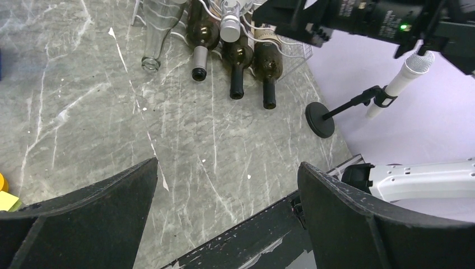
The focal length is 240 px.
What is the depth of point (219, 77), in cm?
56.3
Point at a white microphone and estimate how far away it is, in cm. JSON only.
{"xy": [416, 65], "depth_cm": 50.0}
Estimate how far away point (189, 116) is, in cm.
47.9
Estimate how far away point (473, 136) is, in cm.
57.6
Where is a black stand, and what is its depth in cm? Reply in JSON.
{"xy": [319, 116], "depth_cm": 72.0}
